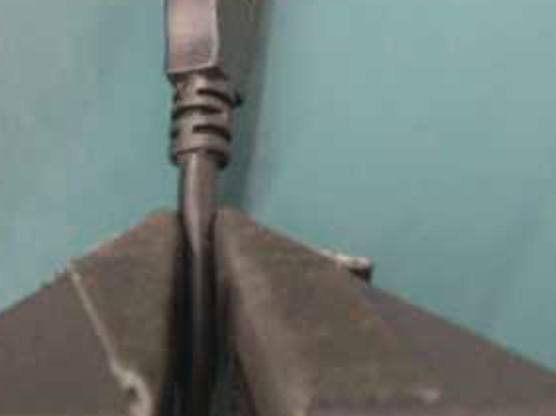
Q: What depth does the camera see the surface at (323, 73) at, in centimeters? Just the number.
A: 16.7
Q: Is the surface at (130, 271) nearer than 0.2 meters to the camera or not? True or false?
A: True.
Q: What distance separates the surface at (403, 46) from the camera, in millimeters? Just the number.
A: 172
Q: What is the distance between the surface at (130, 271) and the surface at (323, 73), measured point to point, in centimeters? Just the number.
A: 5.5
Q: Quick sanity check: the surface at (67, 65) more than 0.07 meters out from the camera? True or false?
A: True.
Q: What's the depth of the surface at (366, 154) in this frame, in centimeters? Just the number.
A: 16.5
